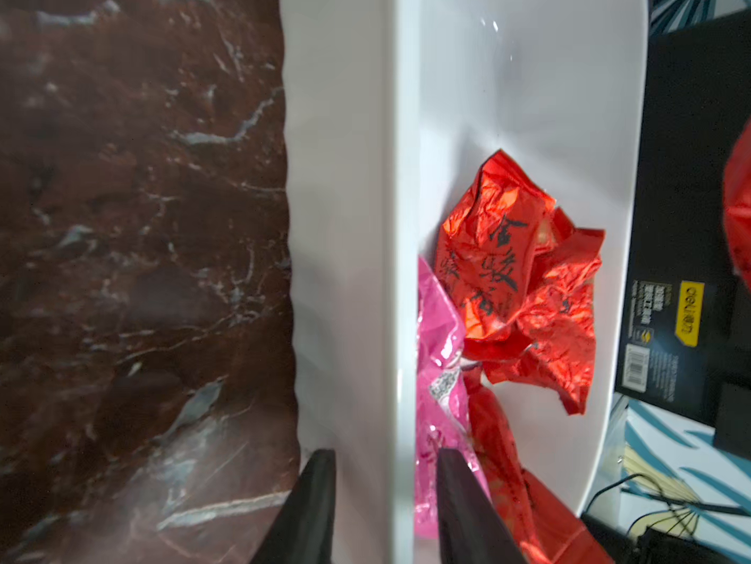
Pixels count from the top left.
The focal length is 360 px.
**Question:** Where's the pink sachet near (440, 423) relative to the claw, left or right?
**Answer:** right

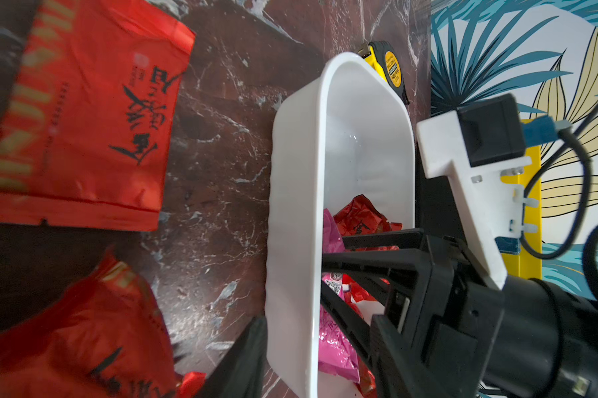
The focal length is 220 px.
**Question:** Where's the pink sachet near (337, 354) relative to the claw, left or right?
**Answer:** right

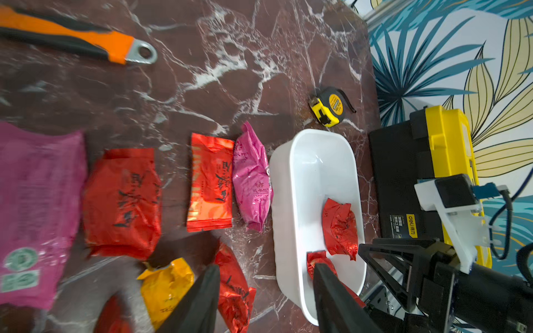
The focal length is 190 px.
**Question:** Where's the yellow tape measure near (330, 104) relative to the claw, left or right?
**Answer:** right

